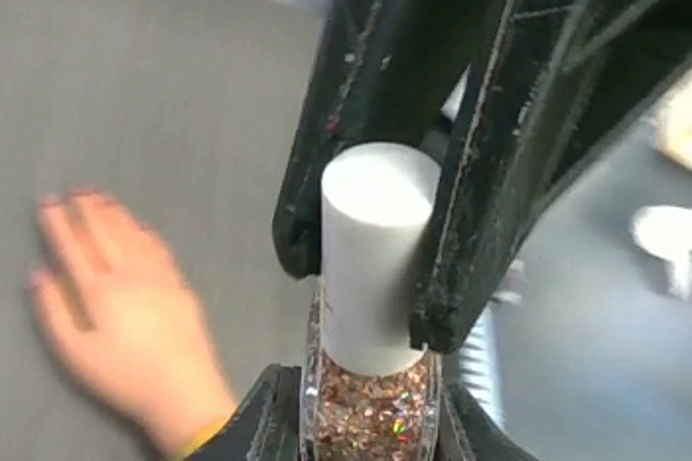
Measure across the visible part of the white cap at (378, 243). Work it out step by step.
Actual span ≈ 2.8 cm
Edge pixels: (376, 375), (381, 145)
Span in pixels = √((381 − 376)² + (375 − 145)²) = 230 px
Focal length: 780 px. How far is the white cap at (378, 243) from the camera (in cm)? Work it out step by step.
Distance from the camera = focal length × actual span ÷ span in pixels = 780 × 2.8 ÷ 230 = 9.5 cm
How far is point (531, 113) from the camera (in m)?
0.099
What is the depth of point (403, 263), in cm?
9.4
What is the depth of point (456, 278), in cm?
9.3
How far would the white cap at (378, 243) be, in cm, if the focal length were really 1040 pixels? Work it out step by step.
Distance from the camera = focal length × actual span ÷ span in pixels = 1040 × 2.8 ÷ 230 = 12.7 cm
